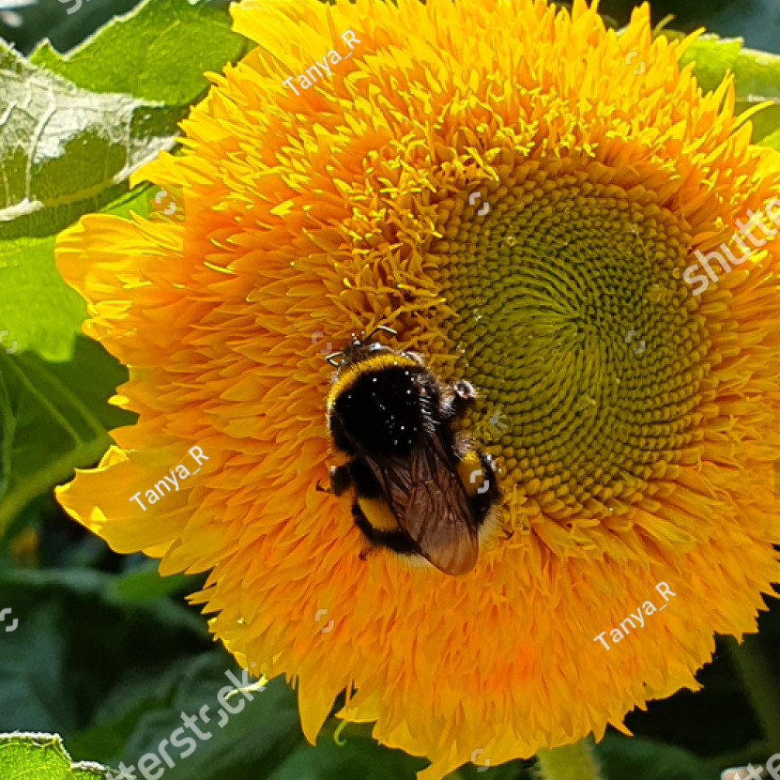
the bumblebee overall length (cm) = 2
